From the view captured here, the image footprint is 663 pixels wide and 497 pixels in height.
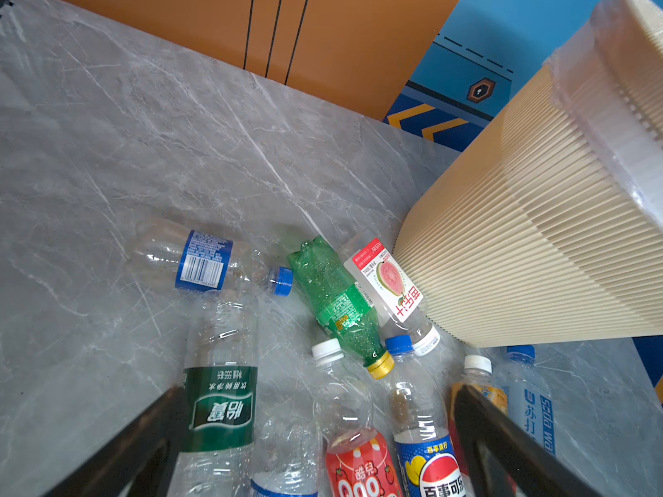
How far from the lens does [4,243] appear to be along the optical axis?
25.1 cm

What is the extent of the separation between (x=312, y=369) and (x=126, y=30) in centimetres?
52.4

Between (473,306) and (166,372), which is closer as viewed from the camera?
(166,372)

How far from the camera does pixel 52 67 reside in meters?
0.335

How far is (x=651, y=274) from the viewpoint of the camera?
8.02 inches

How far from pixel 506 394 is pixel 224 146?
481mm

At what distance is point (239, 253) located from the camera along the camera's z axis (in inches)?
10.92

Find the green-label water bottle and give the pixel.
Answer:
[220, 404]

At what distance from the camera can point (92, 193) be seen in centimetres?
29.8

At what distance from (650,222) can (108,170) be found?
0.482 metres

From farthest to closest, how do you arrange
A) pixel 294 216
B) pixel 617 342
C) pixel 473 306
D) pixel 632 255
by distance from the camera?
pixel 617 342 > pixel 294 216 > pixel 473 306 > pixel 632 255

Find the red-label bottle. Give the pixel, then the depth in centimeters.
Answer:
[358,469], 24.2 centimeters

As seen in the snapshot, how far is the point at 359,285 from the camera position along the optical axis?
31.3 centimetres

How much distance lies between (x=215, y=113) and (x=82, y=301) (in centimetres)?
28.2

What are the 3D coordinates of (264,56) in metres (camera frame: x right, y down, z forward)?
(-0.113, -0.300, 0.459)

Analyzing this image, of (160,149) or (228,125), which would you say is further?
(228,125)

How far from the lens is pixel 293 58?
1.513 ft

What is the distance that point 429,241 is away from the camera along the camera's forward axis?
34.6 centimetres

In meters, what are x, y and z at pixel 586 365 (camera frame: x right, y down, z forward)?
(0.433, 0.187, 0.493)
